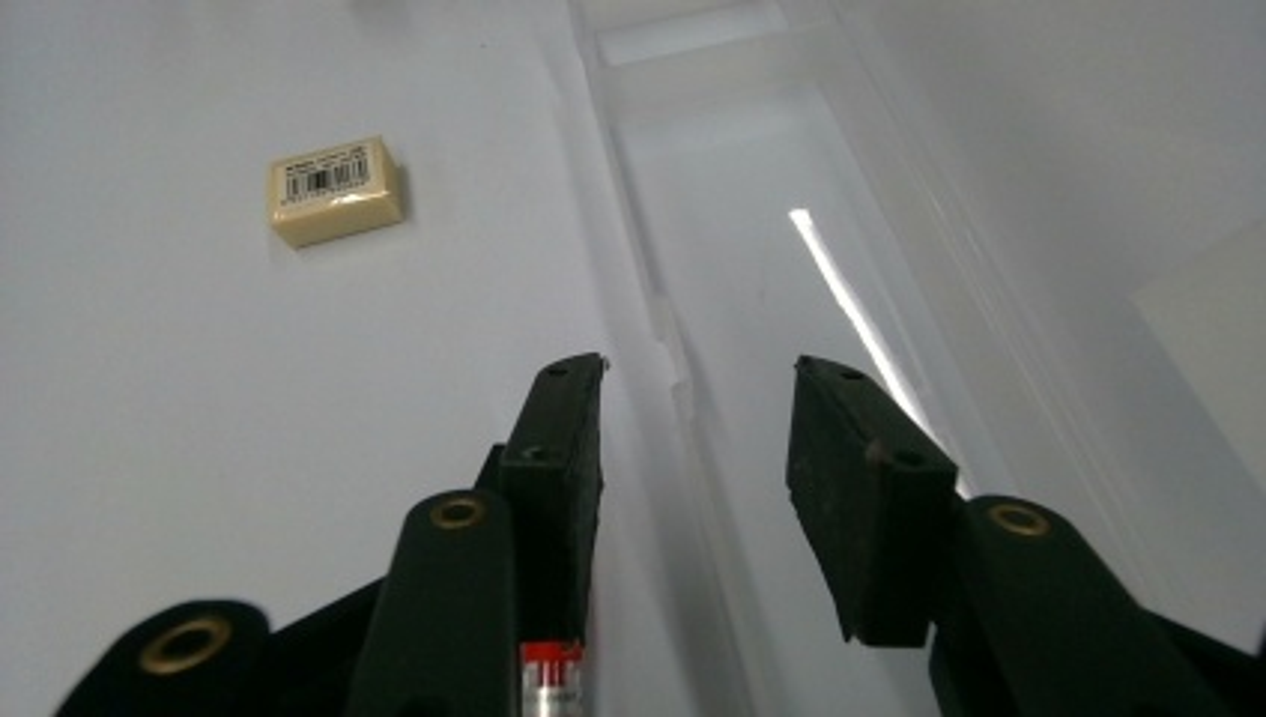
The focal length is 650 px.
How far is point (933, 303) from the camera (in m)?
0.161
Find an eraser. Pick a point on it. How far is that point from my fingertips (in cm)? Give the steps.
Where the fingertips would meet: at (683, 396), depth ~ 11.2 cm
Eraser: at (332, 186), depth ~ 17.5 cm
Forward = object depth - fingertip depth = 17.5 - 11.2 = 6.3 cm
Right of the fingertips ~ -9.0 cm
Down from the fingertips ~ -5.3 cm
Total distance = sqrt(forward**2 + right**2 + down**2) = sqrt(6.3**2 + (-9.0)**2 + (-5.3)**2) = 12.2 cm
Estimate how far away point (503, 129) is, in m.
0.197
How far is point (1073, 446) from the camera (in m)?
0.143
